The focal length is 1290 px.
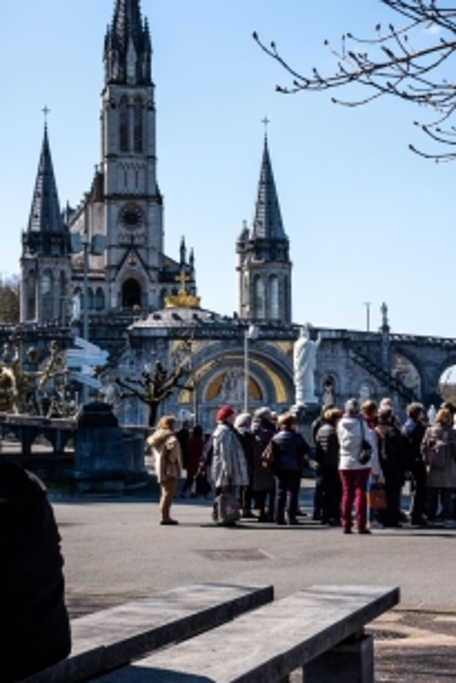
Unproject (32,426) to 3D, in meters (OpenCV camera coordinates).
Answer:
(-3.72, 1.61, 24.70)

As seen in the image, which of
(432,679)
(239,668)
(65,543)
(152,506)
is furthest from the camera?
(152,506)

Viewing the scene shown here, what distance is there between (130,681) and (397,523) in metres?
12.2

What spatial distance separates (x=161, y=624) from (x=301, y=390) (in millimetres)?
27934

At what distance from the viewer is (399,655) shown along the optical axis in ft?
22.8

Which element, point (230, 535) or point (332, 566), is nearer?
point (332, 566)

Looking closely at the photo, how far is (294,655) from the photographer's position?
470cm

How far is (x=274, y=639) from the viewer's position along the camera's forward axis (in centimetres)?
488

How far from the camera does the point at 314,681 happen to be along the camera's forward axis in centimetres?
587

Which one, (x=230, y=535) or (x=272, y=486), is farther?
(x=272, y=486)

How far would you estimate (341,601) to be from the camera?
19.2 ft

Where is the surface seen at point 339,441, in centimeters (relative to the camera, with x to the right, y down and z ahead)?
(131, 118, 1523)

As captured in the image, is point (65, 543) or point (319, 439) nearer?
point (65, 543)

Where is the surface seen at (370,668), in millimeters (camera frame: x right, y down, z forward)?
(643, 1477, 5857)

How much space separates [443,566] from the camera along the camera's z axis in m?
11.0

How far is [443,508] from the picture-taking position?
17.4 metres

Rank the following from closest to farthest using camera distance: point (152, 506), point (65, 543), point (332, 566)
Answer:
point (332, 566) < point (65, 543) < point (152, 506)

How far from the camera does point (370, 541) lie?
13.6 metres

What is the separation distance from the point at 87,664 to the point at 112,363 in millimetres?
75068

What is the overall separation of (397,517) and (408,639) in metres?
8.87

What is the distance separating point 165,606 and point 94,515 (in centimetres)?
1152

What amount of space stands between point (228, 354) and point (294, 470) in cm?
6118

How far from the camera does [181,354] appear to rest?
7238 centimetres
